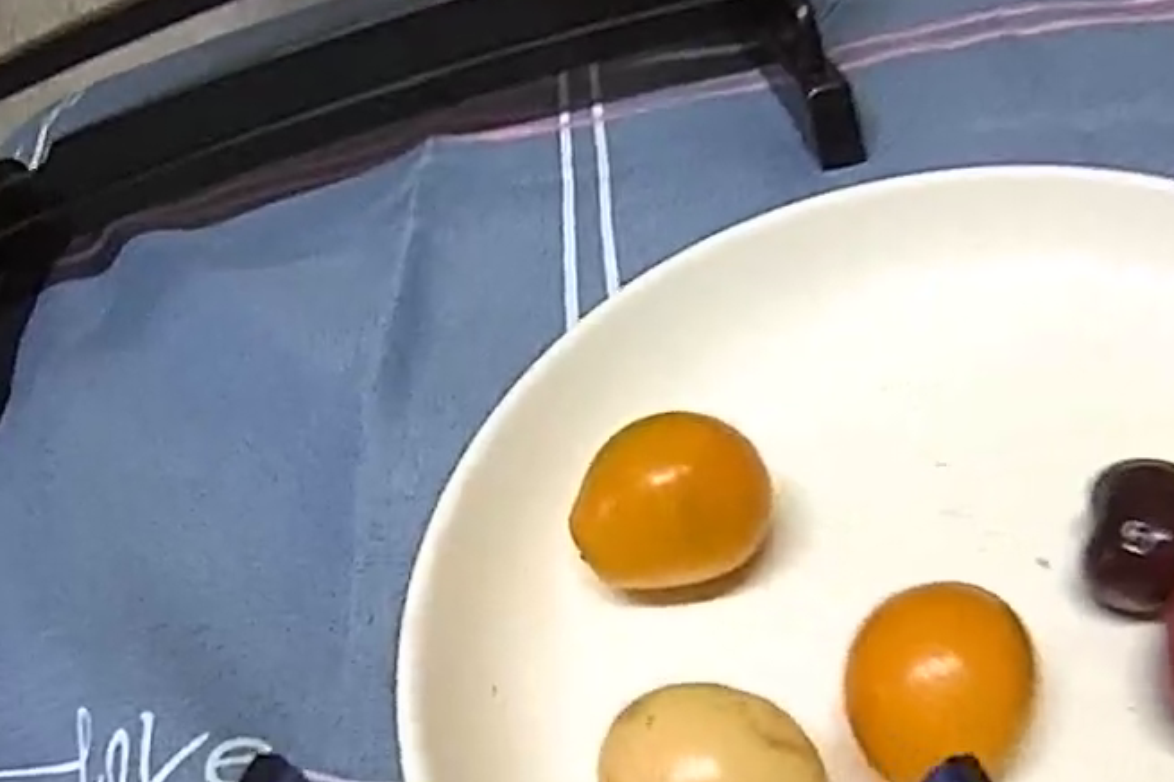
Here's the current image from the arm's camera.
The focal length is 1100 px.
How far from the black stand @ [733, 4] is the yellow fruit @ [674, 499]? 0.247 meters
The yellow fruit @ [674, 499]: how wide? 0.042 meters
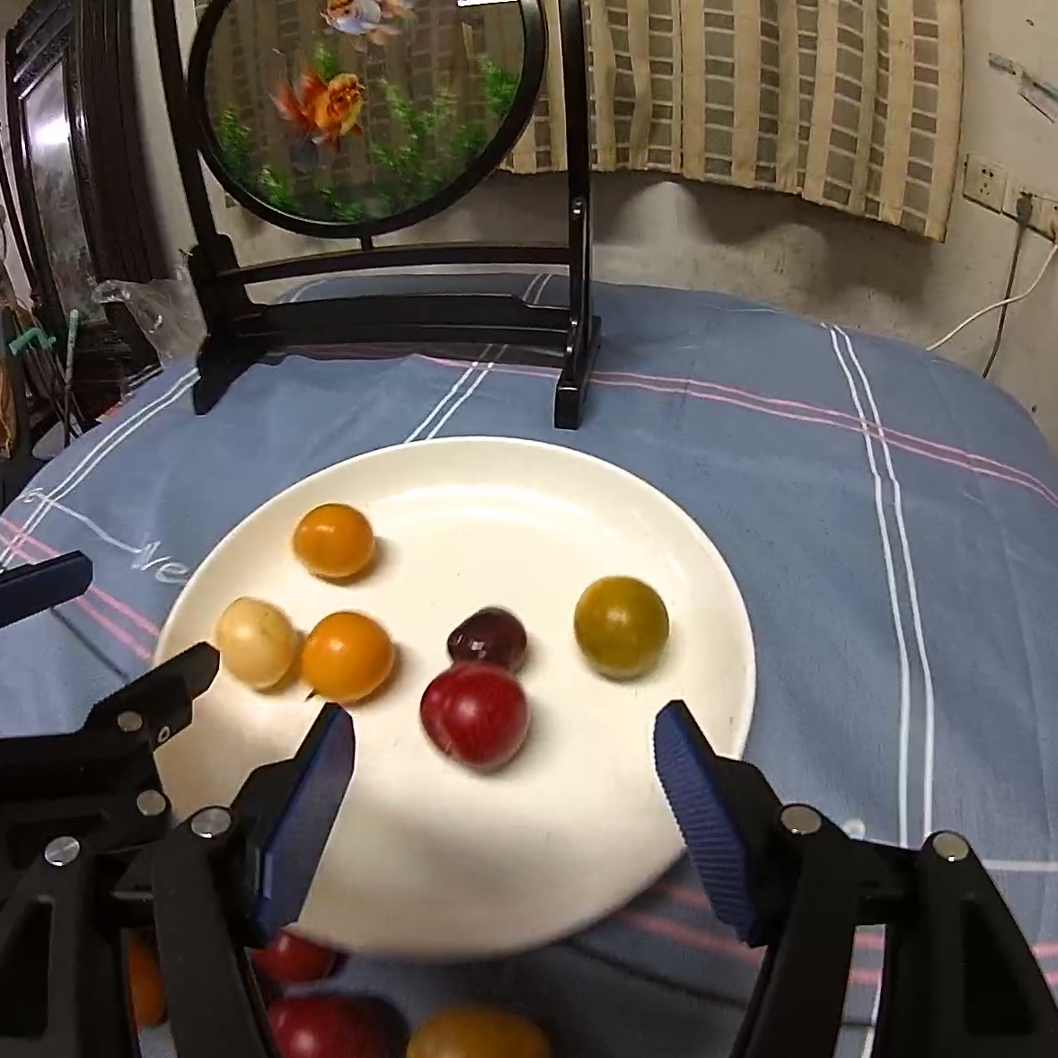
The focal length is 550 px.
How far from the red fruit @ [471, 707] is the black stand @ [247, 330]? 0.460 meters
The red fruit @ [471, 707]: how wide? 0.038 meters
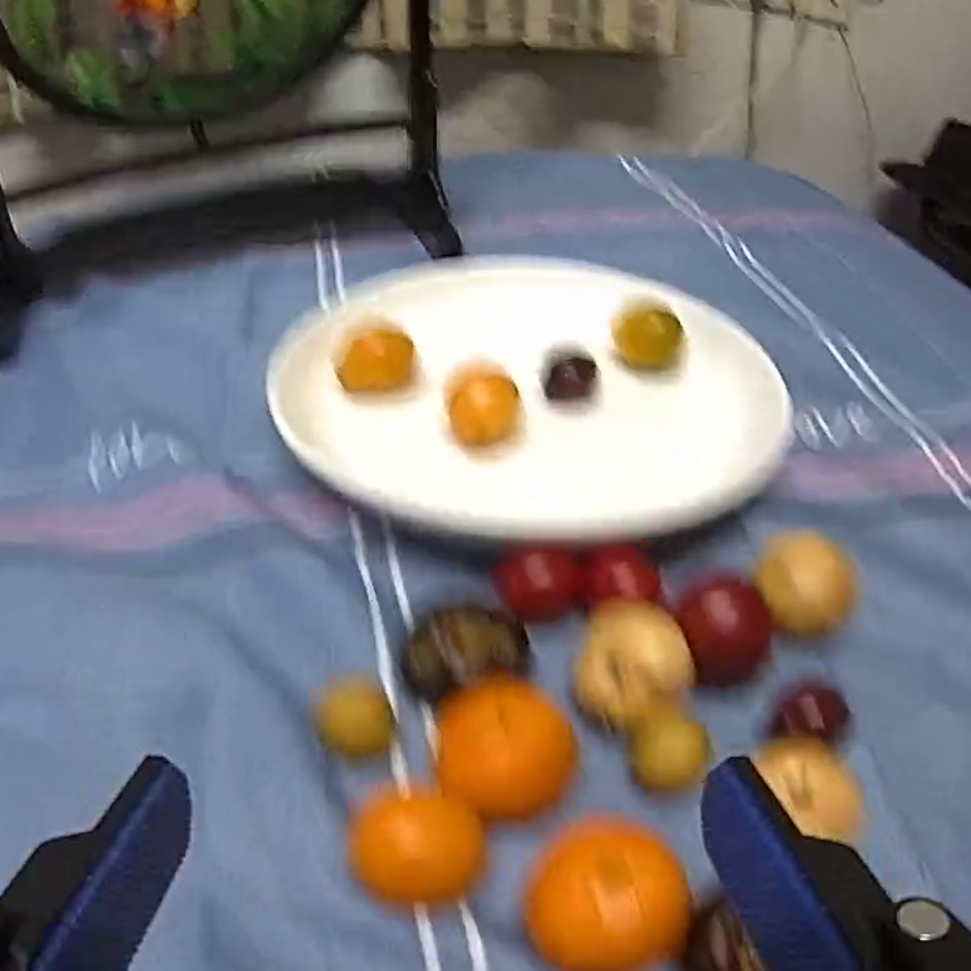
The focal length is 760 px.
How far from the white plate @ [666, 452] is the smaller orange fruit @ [412, 842]? 0.233 meters
The smaller orange fruit @ [412, 842]: how wide? 0.038 meters
